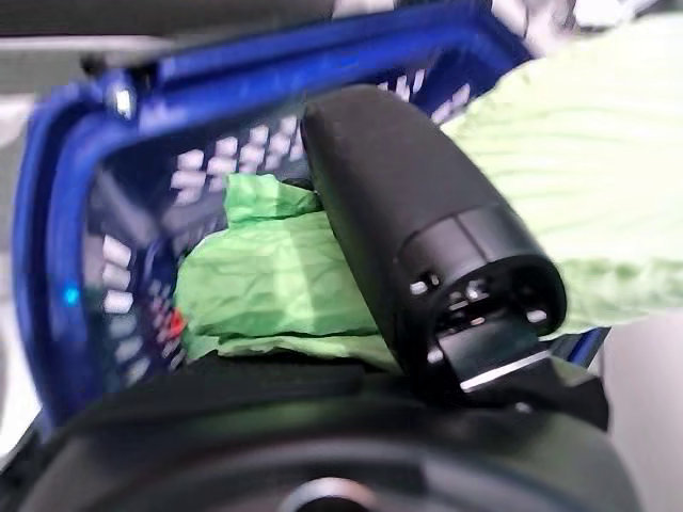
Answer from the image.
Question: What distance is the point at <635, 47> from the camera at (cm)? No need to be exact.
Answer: 9cm

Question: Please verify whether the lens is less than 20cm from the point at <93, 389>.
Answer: Yes

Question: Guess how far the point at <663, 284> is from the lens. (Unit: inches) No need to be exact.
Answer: 4in

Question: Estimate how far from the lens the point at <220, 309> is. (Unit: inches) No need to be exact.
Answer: 4in

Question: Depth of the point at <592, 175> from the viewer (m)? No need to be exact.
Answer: 0.09m

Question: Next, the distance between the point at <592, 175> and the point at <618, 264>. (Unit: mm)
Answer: 27mm

